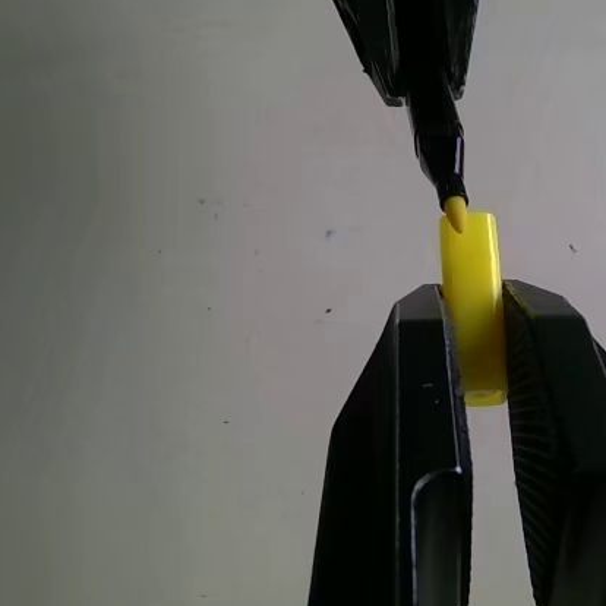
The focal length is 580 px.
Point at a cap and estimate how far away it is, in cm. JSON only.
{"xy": [472, 306], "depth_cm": 9.2}
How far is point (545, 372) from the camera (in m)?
0.07
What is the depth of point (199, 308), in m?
0.21
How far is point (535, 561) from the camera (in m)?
0.07
